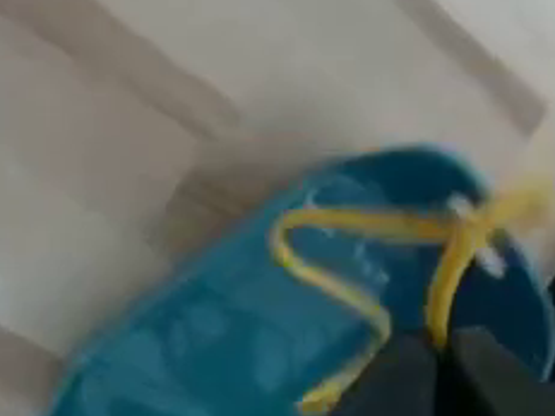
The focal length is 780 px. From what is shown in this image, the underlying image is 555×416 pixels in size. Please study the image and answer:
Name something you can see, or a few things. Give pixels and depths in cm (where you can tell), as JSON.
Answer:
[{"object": "yellow rubber band", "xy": [361, 222]}, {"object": "blue basket", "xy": [212, 381], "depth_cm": 27.6}]

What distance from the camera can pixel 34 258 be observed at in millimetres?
257

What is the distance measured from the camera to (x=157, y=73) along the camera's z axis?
258mm

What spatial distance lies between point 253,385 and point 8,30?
141mm

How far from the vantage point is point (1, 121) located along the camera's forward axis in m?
0.248

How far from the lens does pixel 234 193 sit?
0.892 ft

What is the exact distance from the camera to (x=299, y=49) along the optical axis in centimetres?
27.0

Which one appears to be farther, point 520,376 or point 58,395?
point 58,395

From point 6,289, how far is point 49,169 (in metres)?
0.040

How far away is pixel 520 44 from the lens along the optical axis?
29.5 centimetres

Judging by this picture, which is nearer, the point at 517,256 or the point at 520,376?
the point at 520,376

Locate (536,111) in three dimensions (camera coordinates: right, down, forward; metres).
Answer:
(0.104, -0.038, 0.302)

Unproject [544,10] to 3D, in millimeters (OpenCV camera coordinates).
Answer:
(104, -77, 295)

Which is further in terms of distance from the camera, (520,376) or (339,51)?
(339,51)

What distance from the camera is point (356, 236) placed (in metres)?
0.281

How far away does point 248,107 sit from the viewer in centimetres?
26.8

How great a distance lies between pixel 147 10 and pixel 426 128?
0.107 meters
